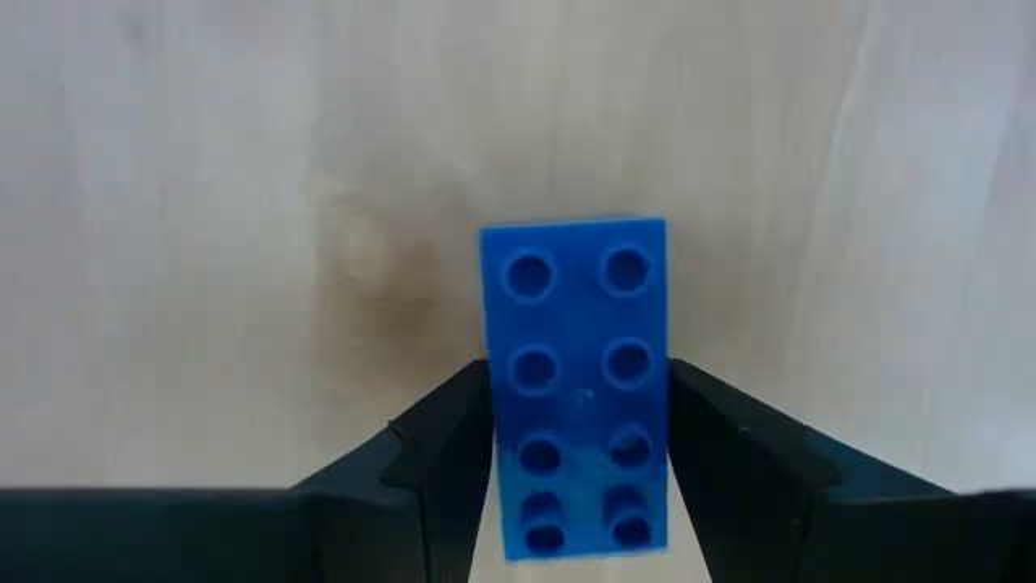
Work out how far the small blue block at pixel x=573, y=274 is from the camera's viewpoint.
9.0 cm
How long is the small blue block at pixel x=573, y=274 in actual size?
6.1 cm
Tell me how wide the small blue block at pixel x=573, y=274 is.
3.0 cm
